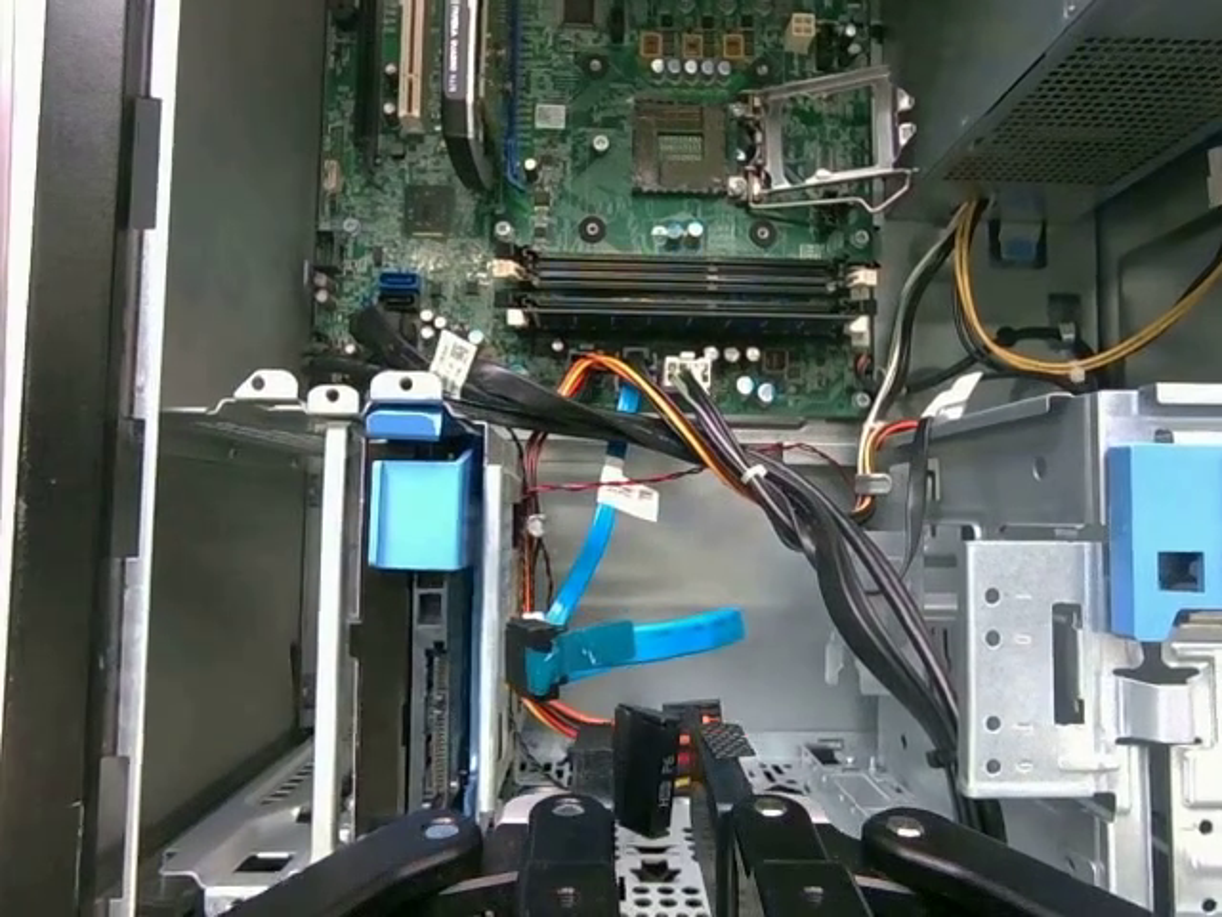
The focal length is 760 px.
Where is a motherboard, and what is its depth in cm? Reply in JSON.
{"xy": [541, 161], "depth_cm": 33.2}
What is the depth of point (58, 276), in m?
0.168
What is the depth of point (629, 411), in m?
0.281
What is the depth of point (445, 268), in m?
0.328
